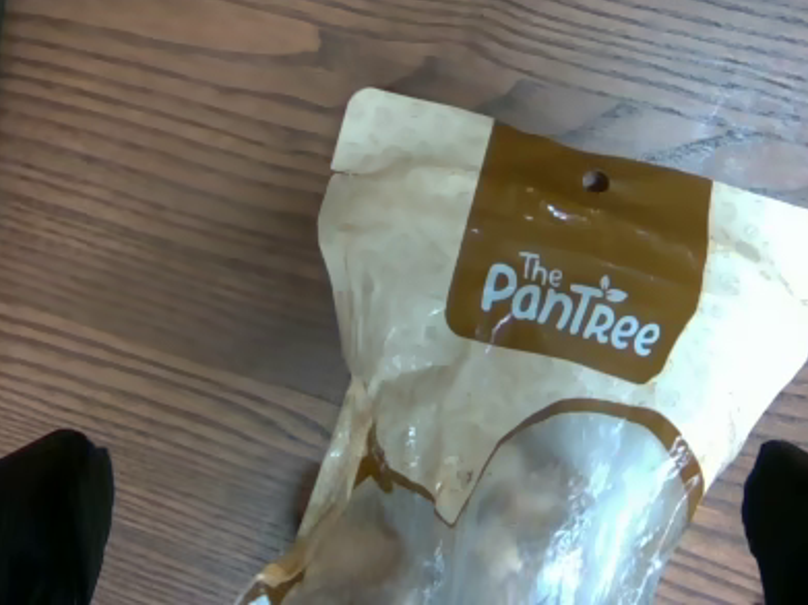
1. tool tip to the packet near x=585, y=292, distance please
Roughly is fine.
0.10 m
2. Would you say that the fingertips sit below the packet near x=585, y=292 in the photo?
yes
